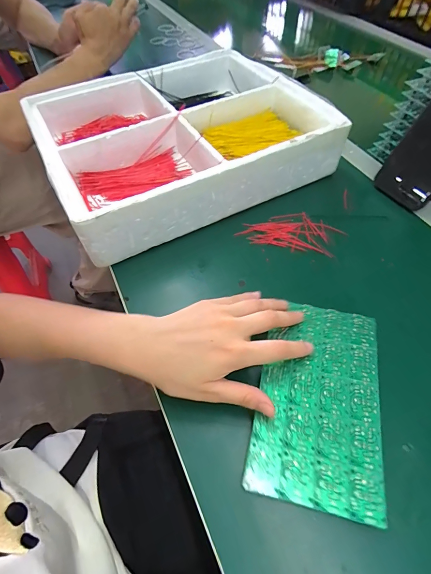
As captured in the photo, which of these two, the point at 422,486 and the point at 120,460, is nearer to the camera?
the point at 422,486

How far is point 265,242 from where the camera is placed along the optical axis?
0.40m

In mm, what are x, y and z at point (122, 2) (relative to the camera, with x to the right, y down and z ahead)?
(-174, -531, 576)

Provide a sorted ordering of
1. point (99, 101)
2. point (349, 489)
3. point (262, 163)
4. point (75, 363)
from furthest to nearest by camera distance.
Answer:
point (75, 363)
point (99, 101)
point (262, 163)
point (349, 489)

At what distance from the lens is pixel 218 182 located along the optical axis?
0.36 m

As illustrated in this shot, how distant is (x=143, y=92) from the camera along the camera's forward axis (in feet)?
1.73

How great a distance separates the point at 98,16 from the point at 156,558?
0.81 meters

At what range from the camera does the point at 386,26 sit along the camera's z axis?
0.88m

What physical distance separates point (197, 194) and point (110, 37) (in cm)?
47.9

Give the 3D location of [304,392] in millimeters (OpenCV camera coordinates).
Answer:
(78, 93, 277)

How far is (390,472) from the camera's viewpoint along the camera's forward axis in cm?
26.1

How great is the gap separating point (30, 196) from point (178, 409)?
671 mm

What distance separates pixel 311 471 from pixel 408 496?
83 millimetres

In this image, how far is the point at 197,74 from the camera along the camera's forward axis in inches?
21.73

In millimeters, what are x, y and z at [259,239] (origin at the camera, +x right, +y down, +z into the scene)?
(56, -61, 398)

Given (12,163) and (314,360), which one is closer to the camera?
(314,360)

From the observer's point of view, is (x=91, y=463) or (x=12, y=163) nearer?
(x=91, y=463)

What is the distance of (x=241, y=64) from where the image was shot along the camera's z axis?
1.879ft

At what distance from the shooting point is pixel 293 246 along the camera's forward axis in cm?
39.1

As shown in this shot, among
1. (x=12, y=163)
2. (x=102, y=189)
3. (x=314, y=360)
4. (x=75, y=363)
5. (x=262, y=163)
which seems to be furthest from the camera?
(x=75, y=363)

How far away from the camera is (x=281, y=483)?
0.24 meters

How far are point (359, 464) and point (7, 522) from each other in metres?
0.26

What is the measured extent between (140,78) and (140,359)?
1.561 feet
